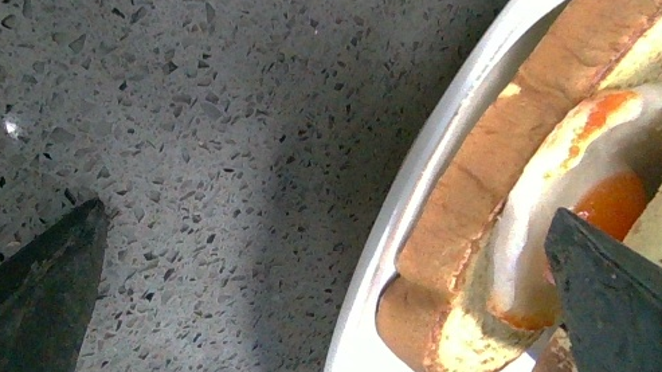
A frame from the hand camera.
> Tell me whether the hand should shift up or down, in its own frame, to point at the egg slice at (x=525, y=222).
Down
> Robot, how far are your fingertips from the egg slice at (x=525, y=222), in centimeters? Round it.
Roughly 6 centimeters
